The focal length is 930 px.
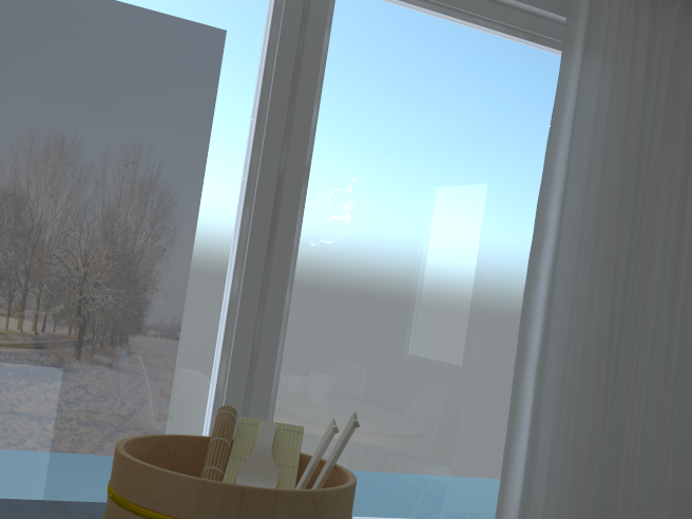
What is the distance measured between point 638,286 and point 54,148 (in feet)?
6.97

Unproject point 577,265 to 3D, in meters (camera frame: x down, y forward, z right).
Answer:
(0.02, 3.30, 0.80)

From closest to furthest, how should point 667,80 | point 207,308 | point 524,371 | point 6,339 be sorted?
point 6,339 < point 207,308 < point 524,371 < point 667,80

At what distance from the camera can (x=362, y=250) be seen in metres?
3.11

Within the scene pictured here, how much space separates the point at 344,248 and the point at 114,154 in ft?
2.68

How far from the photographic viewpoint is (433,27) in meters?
3.21

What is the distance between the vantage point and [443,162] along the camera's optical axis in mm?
3251

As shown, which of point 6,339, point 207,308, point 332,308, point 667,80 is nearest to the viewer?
point 6,339

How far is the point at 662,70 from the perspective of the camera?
3517 millimetres

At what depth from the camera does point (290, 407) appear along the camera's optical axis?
3.00 m

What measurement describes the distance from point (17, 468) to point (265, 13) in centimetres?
156

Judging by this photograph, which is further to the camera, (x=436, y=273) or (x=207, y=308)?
(x=436, y=273)

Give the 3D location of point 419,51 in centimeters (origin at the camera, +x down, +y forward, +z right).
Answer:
(-71, 319, 25)

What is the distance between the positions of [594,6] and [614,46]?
16 cm

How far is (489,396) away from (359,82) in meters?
1.21

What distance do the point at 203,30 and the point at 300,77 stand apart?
339mm

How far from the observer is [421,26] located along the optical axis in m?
3.19

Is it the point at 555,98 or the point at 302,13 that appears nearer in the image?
the point at 302,13

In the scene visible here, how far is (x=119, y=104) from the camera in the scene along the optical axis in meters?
2.70

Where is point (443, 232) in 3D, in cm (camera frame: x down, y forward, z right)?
(-9, 326, 34)

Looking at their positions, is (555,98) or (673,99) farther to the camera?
(673,99)

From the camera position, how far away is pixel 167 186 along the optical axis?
2.78 meters

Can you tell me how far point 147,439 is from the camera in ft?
4.98
